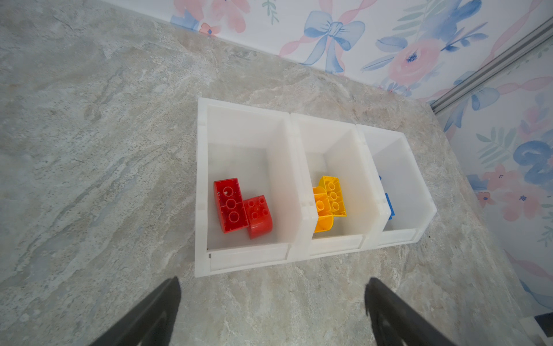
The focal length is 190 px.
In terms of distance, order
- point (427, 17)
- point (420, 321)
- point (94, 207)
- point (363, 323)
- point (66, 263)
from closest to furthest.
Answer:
point (420, 321) → point (66, 263) → point (94, 207) → point (363, 323) → point (427, 17)

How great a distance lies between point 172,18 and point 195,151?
0.925 feet

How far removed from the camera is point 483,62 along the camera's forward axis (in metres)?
0.56

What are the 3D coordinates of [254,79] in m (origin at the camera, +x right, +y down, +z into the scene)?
(-0.035, -0.182, 0.388)

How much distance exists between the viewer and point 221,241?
0.25 m

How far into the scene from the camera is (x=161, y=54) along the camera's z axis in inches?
12.92

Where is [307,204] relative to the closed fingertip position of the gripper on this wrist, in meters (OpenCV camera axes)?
(0.042, -0.021, 0.131)

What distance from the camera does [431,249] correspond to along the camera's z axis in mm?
388

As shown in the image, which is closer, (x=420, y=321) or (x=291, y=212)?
(x=420, y=321)

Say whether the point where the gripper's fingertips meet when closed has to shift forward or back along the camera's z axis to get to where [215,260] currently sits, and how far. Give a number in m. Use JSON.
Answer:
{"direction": "forward", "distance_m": 0.109}

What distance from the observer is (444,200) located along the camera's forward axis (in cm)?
47.0

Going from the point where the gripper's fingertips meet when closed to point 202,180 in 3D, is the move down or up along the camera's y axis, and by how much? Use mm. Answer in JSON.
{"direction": "up", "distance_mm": 48}

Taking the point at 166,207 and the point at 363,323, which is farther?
the point at 363,323

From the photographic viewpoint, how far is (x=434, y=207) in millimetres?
314

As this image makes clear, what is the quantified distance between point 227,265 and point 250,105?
0.852ft

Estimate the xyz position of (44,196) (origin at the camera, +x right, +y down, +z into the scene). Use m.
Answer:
(-0.241, 0.019, 0.205)

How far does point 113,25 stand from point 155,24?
0.07 metres

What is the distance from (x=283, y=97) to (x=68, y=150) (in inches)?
13.25

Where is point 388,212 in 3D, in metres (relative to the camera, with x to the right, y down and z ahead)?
(0.162, 0.046, 0.269)

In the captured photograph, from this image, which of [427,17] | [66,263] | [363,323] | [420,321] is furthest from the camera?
[427,17]

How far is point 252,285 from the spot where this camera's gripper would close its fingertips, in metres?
0.17

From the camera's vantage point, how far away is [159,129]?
10.92 inches

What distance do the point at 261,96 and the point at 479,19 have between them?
1.800 ft

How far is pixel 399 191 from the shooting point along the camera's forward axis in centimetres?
35.3

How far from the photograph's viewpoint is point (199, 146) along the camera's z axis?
0.20m

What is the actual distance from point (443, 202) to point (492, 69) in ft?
1.37

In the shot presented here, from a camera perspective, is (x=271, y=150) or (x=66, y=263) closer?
(x=66, y=263)
